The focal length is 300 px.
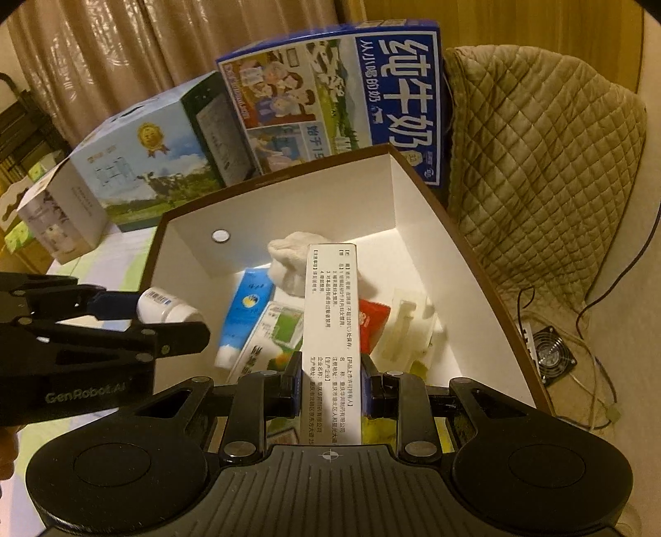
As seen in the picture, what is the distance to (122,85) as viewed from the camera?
99.6 cm

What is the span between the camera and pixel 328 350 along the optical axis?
4.83 inches

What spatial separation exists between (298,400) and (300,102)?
0.356 m

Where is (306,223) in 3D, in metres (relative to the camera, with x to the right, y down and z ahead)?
(-0.024, -0.067, 0.327)

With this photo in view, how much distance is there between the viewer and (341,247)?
0.148 meters

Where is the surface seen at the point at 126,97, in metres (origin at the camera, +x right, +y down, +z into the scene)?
(-0.990, -0.916, 1.053)

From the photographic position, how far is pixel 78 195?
442 mm

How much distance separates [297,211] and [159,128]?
0.231 meters

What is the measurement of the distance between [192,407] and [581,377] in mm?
700

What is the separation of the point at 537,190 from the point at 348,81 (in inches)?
13.52

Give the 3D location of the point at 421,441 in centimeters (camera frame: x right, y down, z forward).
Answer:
(2.0, 3.4, 6.0)

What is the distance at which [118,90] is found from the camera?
1013 millimetres

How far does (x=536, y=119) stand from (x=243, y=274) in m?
0.451

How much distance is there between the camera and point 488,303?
0.164m

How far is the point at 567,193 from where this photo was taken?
15.47 inches

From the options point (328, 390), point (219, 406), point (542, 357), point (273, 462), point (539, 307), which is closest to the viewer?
point (273, 462)

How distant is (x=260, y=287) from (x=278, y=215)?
0.270 feet

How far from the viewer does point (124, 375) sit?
92mm

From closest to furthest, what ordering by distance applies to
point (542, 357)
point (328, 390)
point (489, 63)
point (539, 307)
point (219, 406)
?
point (219, 406), point (328, 390), point (489, 63), point (542, 357), point (539, 307)

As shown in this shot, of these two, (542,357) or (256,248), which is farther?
(542,357)

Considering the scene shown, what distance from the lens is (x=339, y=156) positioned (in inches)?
10.85

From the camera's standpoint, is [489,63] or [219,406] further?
[489,63]
